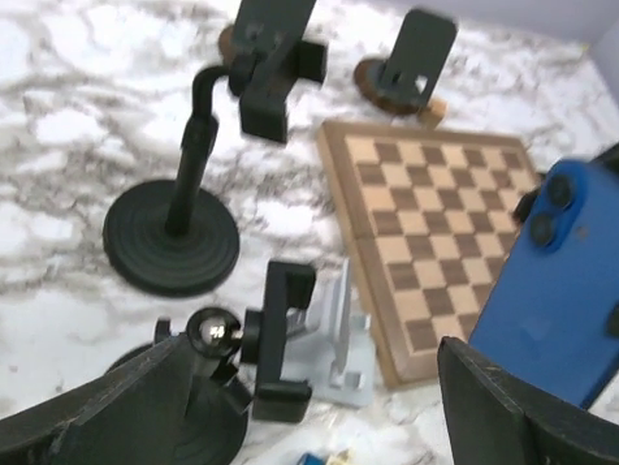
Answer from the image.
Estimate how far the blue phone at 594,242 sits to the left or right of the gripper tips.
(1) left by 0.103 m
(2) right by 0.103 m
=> 2
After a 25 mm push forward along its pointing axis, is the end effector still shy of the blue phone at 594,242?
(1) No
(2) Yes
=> 2
